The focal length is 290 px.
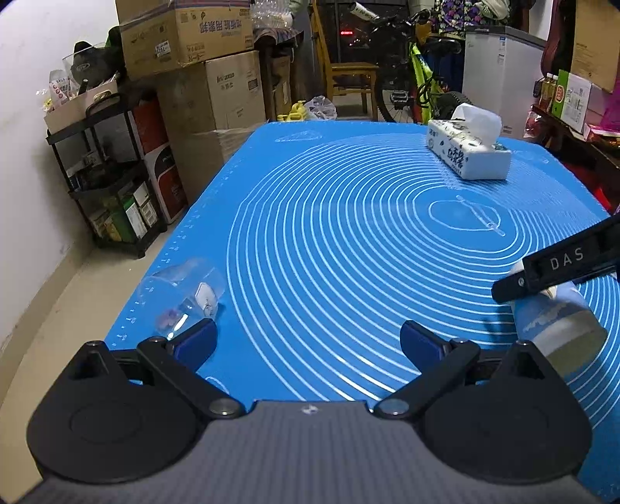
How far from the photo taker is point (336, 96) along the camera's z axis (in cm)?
255.5

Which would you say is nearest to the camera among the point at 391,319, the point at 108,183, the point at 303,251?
the point at 391,319

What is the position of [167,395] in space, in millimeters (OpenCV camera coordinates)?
(-35, 35, 58)

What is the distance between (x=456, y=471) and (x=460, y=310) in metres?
0.202

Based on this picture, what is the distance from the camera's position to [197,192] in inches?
43.93

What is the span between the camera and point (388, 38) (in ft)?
3.833

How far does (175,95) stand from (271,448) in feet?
3.525

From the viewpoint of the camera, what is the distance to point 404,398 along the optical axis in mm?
61

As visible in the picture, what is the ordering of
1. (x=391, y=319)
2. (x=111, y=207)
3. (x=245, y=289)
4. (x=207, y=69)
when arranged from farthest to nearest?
(x=111, y=207), (x=207, y=69), (x=245, y=289), (x=391, y=319)

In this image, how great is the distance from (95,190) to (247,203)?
2.705ft

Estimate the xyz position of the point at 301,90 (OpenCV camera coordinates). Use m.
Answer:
(-0.070, -1.148, 1.814)

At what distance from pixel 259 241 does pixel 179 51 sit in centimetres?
74.3

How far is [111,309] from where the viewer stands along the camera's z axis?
80.4cm

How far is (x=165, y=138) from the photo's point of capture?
0.965m

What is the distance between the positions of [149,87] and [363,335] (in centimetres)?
109.8

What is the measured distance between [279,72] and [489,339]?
5.386ft

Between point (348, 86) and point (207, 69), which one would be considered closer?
point (207, 69)

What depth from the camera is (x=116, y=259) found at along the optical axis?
990mm

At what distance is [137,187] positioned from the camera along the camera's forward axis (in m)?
0.934

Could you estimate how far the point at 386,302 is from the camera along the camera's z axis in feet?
0.744

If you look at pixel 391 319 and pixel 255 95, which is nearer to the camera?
pixel 391 319

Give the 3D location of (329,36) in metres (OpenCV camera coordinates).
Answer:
(0.182, -2.239, 2.375)

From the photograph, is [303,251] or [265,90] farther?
[265,90]
